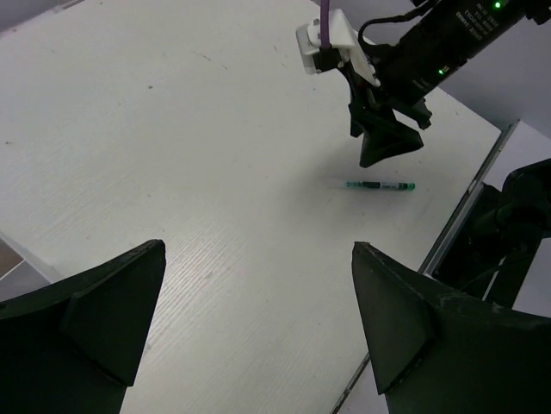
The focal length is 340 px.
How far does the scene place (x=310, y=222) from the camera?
47.1cm

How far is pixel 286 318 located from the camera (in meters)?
0.413

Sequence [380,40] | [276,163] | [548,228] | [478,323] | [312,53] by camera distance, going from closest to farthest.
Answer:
[478,323] < [312,53] < [548,228] < [276,163] < [380,40]

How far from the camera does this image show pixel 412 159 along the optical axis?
21.67 inches

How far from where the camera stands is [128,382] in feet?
0.372

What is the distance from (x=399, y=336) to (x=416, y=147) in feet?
1.019

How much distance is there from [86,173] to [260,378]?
340 mm

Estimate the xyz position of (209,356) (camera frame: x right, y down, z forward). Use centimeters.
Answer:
(-6.7, 16.6, 38.2)

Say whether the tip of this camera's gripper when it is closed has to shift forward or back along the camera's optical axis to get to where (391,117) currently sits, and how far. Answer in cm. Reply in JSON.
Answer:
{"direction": "forward", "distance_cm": 17.8}

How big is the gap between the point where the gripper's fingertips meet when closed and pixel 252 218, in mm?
311

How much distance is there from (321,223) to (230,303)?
0.165 m

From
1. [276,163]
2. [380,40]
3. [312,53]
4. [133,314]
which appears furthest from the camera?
[380,40]

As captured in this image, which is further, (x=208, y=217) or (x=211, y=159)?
(x=211, y=159)

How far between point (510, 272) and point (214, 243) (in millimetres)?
432

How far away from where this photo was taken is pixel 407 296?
0.285 feet

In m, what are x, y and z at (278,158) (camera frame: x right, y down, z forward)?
(0.014, -0.078, 0.507)

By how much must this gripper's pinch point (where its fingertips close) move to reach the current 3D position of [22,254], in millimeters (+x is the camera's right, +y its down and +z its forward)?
(-206, 21, 138)

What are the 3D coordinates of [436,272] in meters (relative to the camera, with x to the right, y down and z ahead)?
(0.231, 0.085, 0.465)

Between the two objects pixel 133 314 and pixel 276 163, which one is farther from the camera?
pixel 276 163

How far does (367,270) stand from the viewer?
12.5cm

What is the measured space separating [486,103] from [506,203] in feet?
1.104

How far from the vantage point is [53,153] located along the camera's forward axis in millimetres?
450

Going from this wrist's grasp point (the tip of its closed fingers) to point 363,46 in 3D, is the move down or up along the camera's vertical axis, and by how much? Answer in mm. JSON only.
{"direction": "up", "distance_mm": 176}

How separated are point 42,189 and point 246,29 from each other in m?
0.431

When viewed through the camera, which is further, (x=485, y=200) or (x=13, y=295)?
(x=485, y=200)

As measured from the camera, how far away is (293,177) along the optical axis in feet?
1.632

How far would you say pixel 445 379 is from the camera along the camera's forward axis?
69 mm
